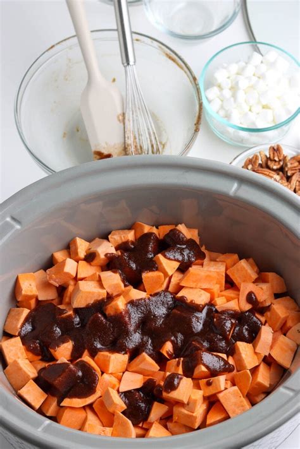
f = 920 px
the glass bowl rim at pixel <100, 31> measured width: 21.4 centimetres
the glass bowl rim at pixel <100, 31>/the orange sweet potato cube at pixel <199, 278> farther from lens: the glass bowl rim
